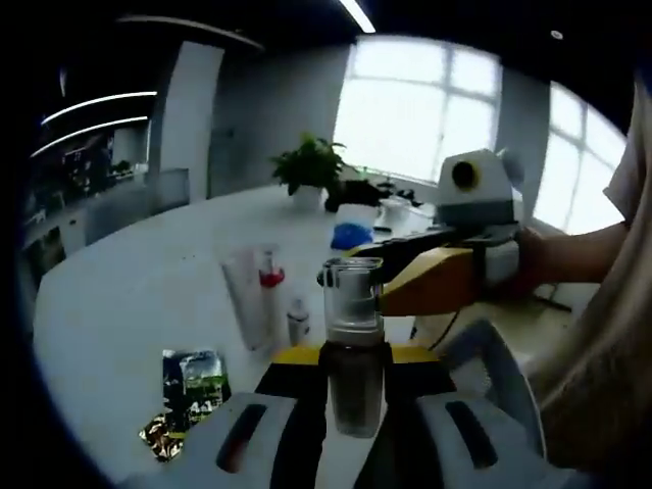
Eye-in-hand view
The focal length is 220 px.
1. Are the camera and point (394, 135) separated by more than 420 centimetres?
no
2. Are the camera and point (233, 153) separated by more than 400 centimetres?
no
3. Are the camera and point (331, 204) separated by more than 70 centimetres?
yes
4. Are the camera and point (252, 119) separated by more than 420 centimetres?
no
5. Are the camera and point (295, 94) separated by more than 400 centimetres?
no
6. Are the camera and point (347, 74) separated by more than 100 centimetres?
yes
